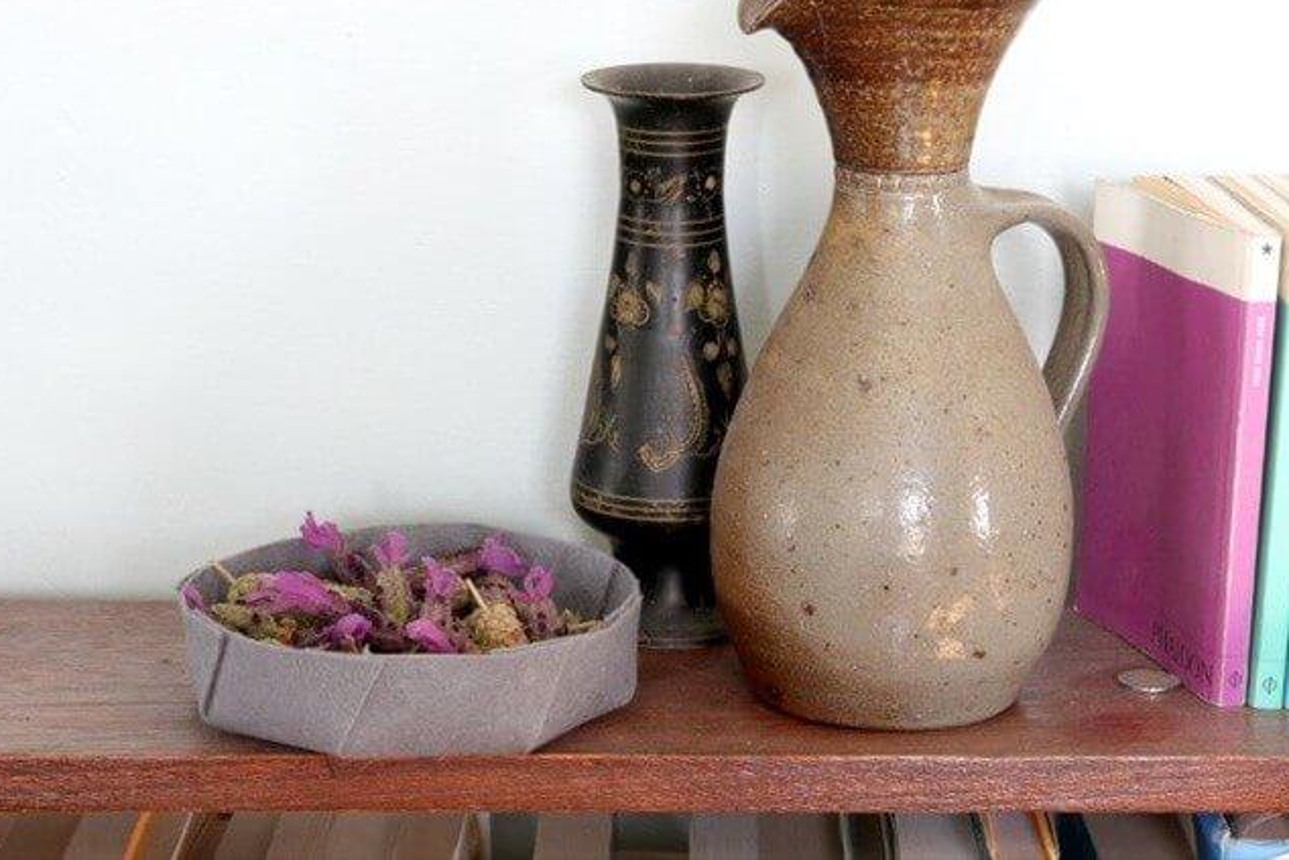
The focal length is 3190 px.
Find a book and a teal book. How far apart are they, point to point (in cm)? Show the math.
Book: pixel (1180, 432), depth ~ 101.9 cm
Teal book: pixel (1283, 434), depth ~ 98.7 cm
Difference in the image plane ~ 2.6 cm
Depth difference = 101.9 - 98.7 = 3.2 cm
Distance = sqrt(difference in the image plane**2 + depth difference**2) = sqrt(2.6**2 + 3.2**2) = 4.1 cm
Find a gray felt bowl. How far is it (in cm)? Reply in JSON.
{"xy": [419, 680], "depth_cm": 95.0}
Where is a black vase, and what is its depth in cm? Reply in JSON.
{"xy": [665, 344], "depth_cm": 103.8}
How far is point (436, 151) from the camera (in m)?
1.094
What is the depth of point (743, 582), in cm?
98.3
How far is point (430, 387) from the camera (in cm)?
111.7
